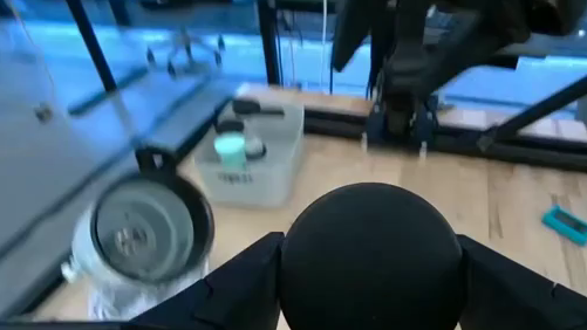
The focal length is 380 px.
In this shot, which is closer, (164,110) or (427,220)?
(427,220)

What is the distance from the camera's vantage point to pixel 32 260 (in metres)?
1.765

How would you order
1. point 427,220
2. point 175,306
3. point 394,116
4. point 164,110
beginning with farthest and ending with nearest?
1. point 164,110
2. point 394,116
3. point 427,220
4. point 175,306

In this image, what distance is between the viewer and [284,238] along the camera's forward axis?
9.8cm

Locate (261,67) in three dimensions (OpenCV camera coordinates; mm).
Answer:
(-263, -839, 3350)

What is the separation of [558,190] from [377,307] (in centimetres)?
62.6

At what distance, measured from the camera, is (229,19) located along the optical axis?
347.5 centimetres

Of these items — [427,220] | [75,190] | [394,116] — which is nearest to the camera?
[427,220]

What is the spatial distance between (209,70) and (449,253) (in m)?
3.476

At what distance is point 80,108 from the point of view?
296.8cm

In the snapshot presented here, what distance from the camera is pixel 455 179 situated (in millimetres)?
607

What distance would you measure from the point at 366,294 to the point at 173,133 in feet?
8.609

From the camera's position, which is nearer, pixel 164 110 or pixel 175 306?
pixel 175 306

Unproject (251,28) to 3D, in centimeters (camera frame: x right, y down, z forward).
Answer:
(-36.3, -120.5, 346.5)

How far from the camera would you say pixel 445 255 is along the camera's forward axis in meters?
0.086

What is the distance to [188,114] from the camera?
9.148ft

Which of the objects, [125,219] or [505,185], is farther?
[505,185]

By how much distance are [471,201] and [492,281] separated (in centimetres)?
53.9

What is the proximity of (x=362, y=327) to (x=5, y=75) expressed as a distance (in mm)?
4363

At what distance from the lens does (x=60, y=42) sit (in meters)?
3.830

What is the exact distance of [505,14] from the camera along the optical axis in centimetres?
21.9

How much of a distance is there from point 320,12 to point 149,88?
7.928ft

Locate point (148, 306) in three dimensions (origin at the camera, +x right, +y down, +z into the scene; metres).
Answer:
(-0.159, 0.156, 0.426)
